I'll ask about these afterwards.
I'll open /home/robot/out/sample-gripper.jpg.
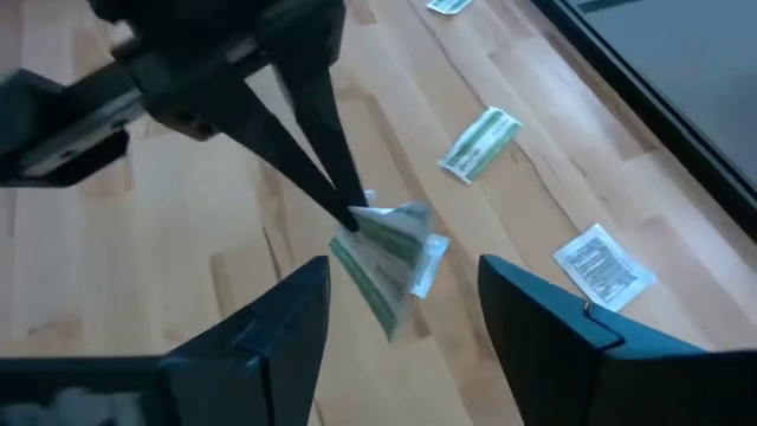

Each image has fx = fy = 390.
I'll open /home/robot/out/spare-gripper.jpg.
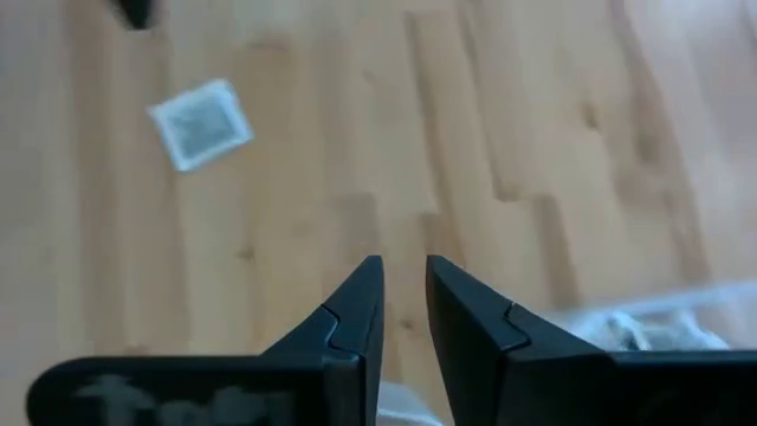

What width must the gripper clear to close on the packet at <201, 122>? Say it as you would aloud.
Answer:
six centimetres
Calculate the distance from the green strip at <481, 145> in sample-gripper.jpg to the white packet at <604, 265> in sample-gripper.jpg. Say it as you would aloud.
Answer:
fourteen centimetres
